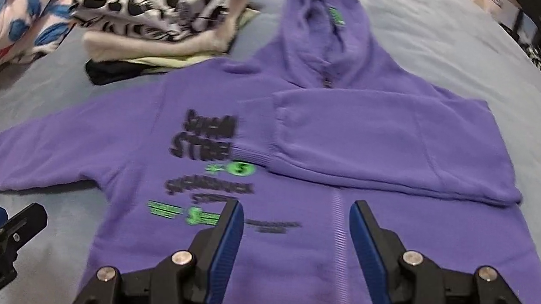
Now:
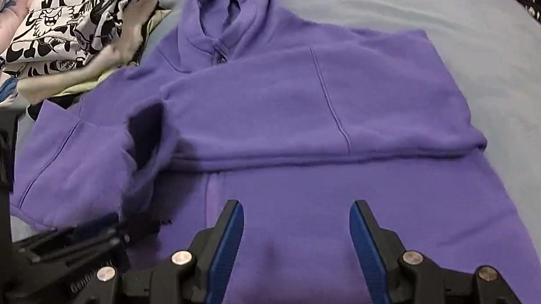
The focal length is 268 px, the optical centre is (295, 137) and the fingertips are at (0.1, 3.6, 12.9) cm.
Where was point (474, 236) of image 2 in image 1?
[509, 263]
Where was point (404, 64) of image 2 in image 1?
[473, 127]
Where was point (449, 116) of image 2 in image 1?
[501, 175]
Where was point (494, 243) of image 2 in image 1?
[520, 270]
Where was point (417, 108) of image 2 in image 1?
[481, 165]
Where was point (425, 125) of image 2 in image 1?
[486, 179]
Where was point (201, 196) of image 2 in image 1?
[326, 205]
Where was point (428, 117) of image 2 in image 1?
[488, 173]
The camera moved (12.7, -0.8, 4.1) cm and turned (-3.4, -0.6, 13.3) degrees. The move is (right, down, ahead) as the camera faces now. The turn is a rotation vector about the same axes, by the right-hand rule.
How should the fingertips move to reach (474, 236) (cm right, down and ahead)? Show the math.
Same point in image 1: (509, 263)
Lens distortion: too large to triangulate
Estimated depth ≈ 16.3 cm
Right of the camera ≈ 13.8 cm
Down from the camera ≈ 7.7 cm
Offset = (right, down, depth) − fingertips = (13.8, 7.7, 16.3) − (0.1, 3.6, 12.9) = (13.7, 4.1, 3.4) cm
Between the fingers? no
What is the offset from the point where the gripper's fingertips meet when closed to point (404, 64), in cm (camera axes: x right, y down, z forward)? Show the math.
Same point in image 1: (473, 127)
Lens distortion: too large to triangulate
Estimated depth ≈ 28.3 cm
Right of the camera ≈ 12.5 cm
Down from the camera ≈ -8.3 cm
Offset = (right, down, depth) − fingertips = (12.5, -8.3, 28.3) − (0.1, 3.6, 12.9) = (12.4, -11.9, 15.4) cm
Between the fingers? no
